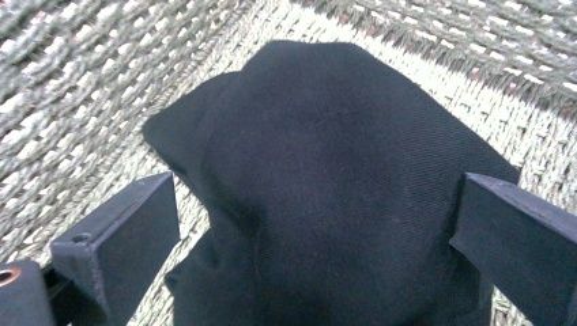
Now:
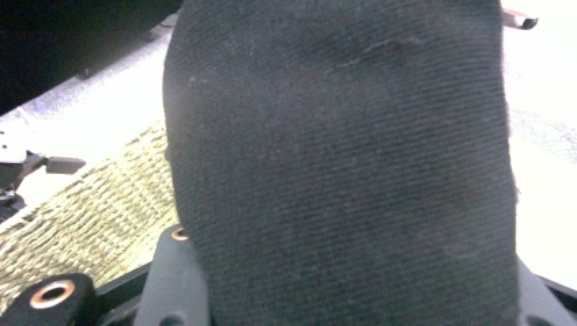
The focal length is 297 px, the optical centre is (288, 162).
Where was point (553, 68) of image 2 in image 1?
out of view
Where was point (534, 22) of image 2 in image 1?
out of view
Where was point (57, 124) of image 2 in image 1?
out of view
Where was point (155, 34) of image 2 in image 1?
out of view
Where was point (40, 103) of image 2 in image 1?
out of view
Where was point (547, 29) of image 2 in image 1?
out of view
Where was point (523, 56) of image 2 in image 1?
out of view
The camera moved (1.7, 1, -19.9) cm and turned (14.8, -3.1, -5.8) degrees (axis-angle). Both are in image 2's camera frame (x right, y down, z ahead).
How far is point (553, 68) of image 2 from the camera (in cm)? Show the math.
In image 1: out of view, so can't triangulate
Estimated depth: about 143.9 cm
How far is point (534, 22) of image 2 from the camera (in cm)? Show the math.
In image 1: out of view, so can't triangulate
Estimated depth: about 167.3 cm
